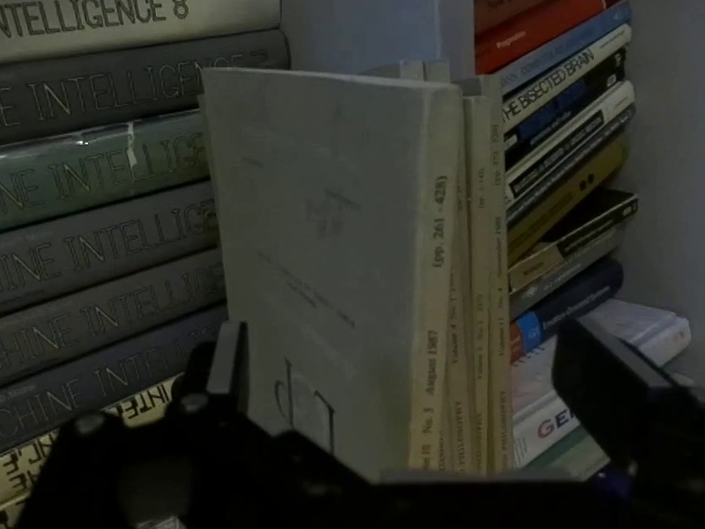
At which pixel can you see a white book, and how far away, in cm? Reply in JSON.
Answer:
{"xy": [537, 427], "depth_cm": 52.3}

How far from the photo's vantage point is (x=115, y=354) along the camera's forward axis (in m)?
0.359

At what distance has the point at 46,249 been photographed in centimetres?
32.1

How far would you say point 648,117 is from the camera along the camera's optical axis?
24.47 inches

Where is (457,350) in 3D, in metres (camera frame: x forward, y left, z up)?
(0.265, -0.044, -0.036)

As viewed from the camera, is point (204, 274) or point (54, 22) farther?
point (204, 274)

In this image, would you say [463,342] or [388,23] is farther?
[388,23]

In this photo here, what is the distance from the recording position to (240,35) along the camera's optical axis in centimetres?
37.3

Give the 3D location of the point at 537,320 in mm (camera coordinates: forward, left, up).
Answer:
(608, -175, -54)

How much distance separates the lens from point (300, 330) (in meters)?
0.251

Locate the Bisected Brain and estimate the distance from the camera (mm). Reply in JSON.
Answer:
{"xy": [550, 86], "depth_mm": 555}

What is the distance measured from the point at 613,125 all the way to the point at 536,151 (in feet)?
0.369

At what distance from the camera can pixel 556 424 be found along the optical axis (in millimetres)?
534

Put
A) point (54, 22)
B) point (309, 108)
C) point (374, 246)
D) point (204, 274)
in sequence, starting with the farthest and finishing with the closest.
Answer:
point (204, 274)
point (54, 22)
point (309, 108)
point (374, 246)

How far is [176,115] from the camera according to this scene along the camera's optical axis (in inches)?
13.90

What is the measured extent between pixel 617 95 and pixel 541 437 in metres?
0.329

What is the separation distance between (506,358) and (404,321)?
0.424 ft

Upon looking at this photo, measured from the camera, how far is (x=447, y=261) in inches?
6.71

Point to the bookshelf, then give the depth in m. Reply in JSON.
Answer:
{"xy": [362, 13], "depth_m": 0.322}

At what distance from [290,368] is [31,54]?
20.7 cm
